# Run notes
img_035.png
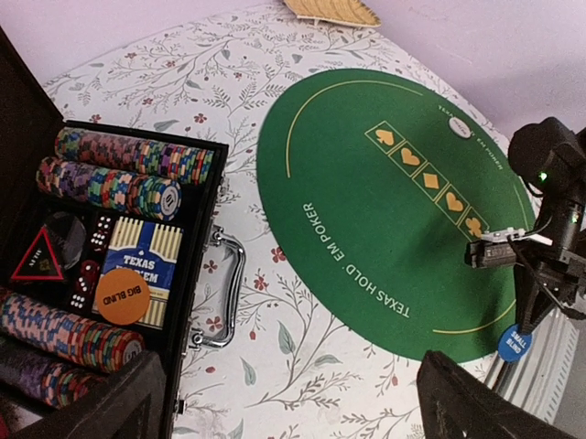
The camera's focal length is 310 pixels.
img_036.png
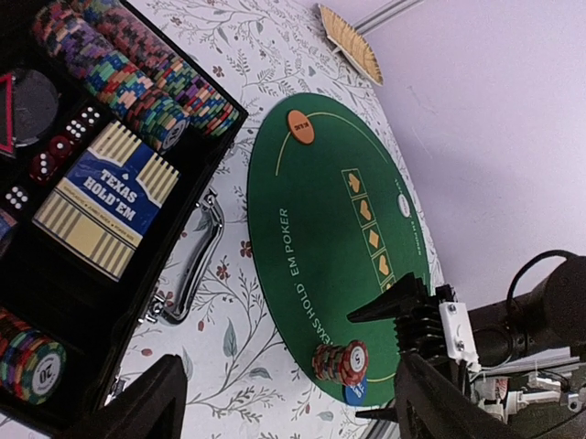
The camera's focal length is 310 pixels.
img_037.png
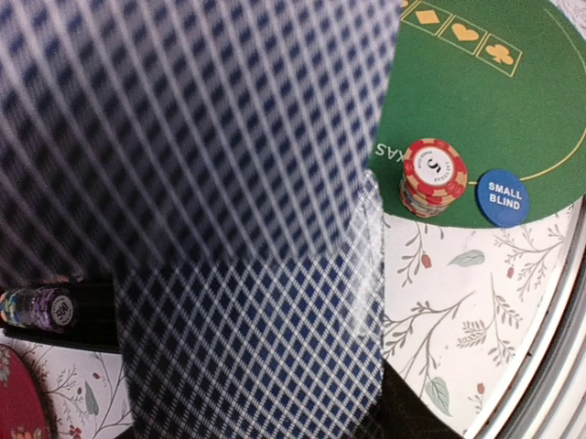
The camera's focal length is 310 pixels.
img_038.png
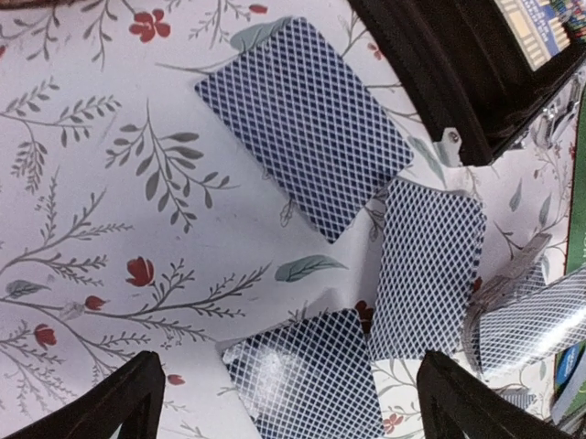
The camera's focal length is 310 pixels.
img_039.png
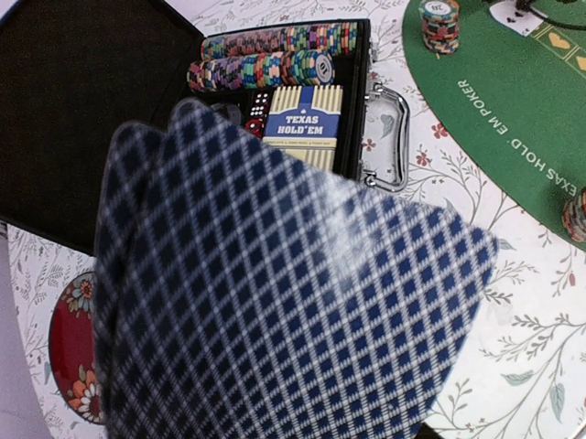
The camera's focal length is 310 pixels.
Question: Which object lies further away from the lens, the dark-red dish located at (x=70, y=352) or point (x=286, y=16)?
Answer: Between point (x=286, y=16) and the dark-red dish located at (x=70, y=352), the one that lies farther from the camera is point (x=286, y=16).

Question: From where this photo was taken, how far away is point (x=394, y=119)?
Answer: From where the picture was taken, point (x=394, y=119) is about 10.5 inches away.

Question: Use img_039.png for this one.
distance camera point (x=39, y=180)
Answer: The z-distance from the camera to point (x=39, y=180) is 8.1 inches.

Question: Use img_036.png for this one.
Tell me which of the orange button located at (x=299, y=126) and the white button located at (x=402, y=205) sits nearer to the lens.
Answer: Looking at the orange button located at (x=299, y=126) and the white button located at (x=402, y=205), what sits nearer the lens is the orange button.

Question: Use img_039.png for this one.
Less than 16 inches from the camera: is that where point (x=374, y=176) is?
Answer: Yes

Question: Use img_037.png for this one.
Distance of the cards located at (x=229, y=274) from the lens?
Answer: From the lens, the cards located at (x=229, y=274) is about 2.2 inches away.

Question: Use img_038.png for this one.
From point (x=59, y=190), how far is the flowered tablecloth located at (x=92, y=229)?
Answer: A string stretched from point (x=59, y=190) to the flowered tablecloth located at (x=92, y=229) would measure 0.8 inches.

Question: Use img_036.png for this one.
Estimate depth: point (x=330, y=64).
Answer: In camera coordinates, point (x=330, y=64) has a depth of 21.7 inches.

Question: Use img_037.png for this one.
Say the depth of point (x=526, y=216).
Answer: In camera coordinates, point (x=526, y=216) has a depth of 7.8 inches.

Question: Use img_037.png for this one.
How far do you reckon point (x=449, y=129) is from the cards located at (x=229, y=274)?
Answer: From point (x=449, y=129) to the cards located at (x=229, y=274) it is 9.5 inches.

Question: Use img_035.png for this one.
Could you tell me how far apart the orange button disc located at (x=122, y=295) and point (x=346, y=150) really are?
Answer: Taking depth into account, the orange button disc located at (x=122, y=295) and point (x=346, y=150) are 12.1 inches apart.

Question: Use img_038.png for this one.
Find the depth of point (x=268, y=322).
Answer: From where the picture was taken, point (x=268, y=322) is about 5.0 inches away.

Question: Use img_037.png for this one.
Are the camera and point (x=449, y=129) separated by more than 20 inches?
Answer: No

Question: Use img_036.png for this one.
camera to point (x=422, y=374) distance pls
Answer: Measured from the camera, point (x=422, y=374) is 3.0 inches away.

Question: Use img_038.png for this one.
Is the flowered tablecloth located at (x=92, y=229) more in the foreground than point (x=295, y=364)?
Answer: Yes

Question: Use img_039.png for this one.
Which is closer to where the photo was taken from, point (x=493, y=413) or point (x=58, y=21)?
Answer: From the camera's viewpoint, the closer of point (x=493, y=413) and point (x=58, y=21) is point (x=493, y=413).

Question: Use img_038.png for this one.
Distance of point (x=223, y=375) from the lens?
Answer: Point (x=223, y=375) appears at a camera distance of 4.8 inches.

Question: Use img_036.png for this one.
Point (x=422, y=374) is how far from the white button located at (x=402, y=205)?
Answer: Point (x=422, y=374) lies at a distance from the white button located at (x=402, y=205) of about 21.5 inches.

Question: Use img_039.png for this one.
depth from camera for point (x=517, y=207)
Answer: The camera sees point (x=517, y=207) at a depth of 8.2 inches.

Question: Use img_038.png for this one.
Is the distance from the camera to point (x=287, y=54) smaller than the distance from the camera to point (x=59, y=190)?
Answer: No

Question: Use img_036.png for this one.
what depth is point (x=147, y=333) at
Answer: The z-distance from the camera to point (x=147, y=333) is 7.6 inches.

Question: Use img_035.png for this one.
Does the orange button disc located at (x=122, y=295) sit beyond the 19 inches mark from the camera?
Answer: No

